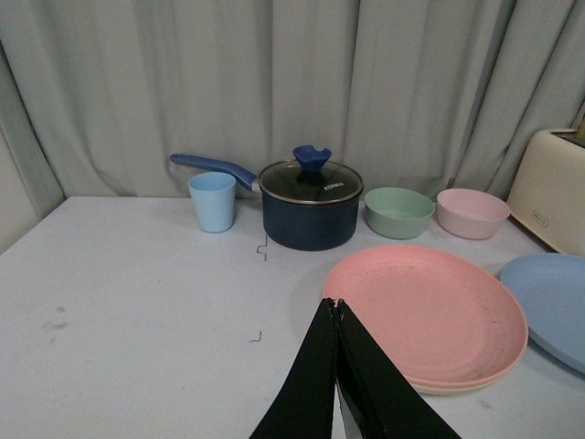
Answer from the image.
1. Guess how far the point at <121, 222> is from the lens. Give it in centimetres.
63.8
2. Guess how far the pink plate at <425, 312> is from the lens. Give it in centimetres.
44.7
3. Guess how far the point at <134, 282> is from the lens. Give it in centimetres.
50.5
4. Guess how far the point at <175, 18> is from the lens. Give it in centimetres.
52.3
5. Guess how far the point at <488, 53> is from the lens. Give it in centimetres.
56.7
6. Guess how far the point at <211, 65> is from the lens. Give it in centimetres.
55.9
7. Estimate depth: the point at <325, 68>. Give it in centimetres.
56.4
8. Where along the depth axis is the point at <388, 235>, counting from the camera? Give it in centimetres.
60.7
